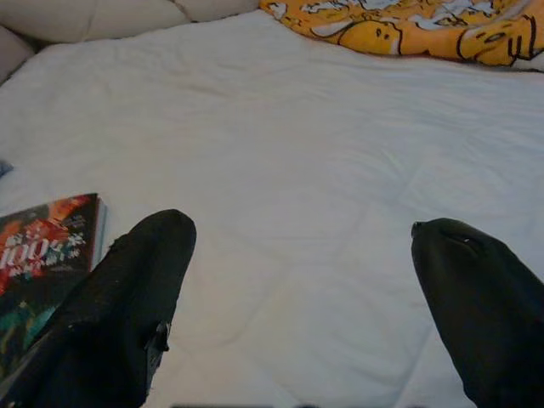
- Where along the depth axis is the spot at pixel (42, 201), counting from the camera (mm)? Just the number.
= 430
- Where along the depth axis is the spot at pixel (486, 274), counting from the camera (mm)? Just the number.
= 71
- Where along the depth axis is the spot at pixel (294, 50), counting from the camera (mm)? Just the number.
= 776
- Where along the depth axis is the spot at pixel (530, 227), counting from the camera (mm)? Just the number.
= 334
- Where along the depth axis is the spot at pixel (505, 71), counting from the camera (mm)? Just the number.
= 587
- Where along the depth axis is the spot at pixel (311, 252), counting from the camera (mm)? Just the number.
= 335
